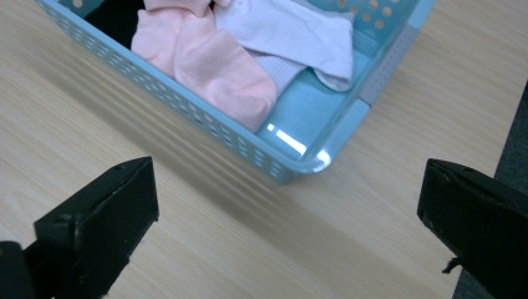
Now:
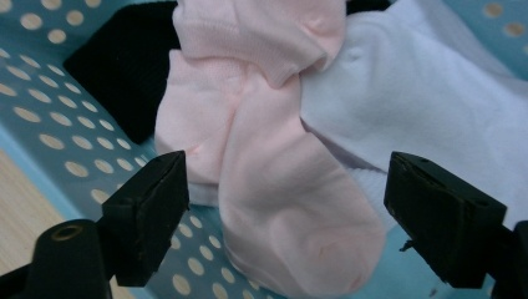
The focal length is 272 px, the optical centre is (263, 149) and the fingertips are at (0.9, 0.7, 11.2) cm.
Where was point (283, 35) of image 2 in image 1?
out of view
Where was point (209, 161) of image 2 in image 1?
[166, 60]
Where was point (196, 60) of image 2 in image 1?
[154, 12]
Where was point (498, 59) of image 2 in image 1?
[311, 4]
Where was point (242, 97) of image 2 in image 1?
[182, 27]
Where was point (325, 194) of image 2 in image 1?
[235, 66]
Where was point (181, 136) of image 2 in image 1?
[148, 49]
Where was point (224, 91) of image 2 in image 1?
[172, 26]
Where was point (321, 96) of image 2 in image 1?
[226, 22]
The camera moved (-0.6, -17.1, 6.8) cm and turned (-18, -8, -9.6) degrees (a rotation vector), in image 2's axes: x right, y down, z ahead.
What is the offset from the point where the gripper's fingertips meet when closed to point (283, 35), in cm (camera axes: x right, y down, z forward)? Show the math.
In image 1: out of view, so can't triangulate
Estimated depth ≈ 12.4 cm
Right of the camera = (x - centre x) * depth / focal length = (283 - 263) * 12.4 / 272 = 0.9 cm
Down from the camera = (y - centre y) * depth / focal length = (35 - 149) * 12.4 / 272 = -5.2 cm
Offset = (right, down, depth) - fingertips = (0.9, -5.2, 12.4) - (0.9, 0.7, 11.2) = (0.0, -5.9, 1.2) cm
Would closing now pinch that exact spot? no
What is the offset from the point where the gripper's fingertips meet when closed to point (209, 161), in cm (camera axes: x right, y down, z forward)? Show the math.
In image 1: (166, 60)
Lens distortion: small
Without the rotation = (166, 60) rotated by (18, 8, 9.6) degrees = (220, -58)
Parallax in y = -58 - 161 = -219 px
Pixels from centre = -58 - 149 = -207 px
Depth = (focal length * move down - pixels from centre * move ahead) / parallax = (272 * (-17.1) - (-207) * 6.8) / (-219) = (-4651.2 - (-1407.6)) / (-219) = -3243.6 / (-219) = 14.8 cm
Right of the camera = (x - centre x) * depth / focal length = (209 - 263) * 14.8 / 272 = -2.9 cm
Down from the camera = (y - centre y) * depth / focal length = (161 - 149) * 14.8 / 272 = 0.7 cm
Offset = (right, down, depth) - fingertips = (-2.9, 0.7, 14.8) - (0.9, 0.7, 11.2) = (-3.8, 0.0, 3.6) cm
Would closing now pinch that exact spot? no
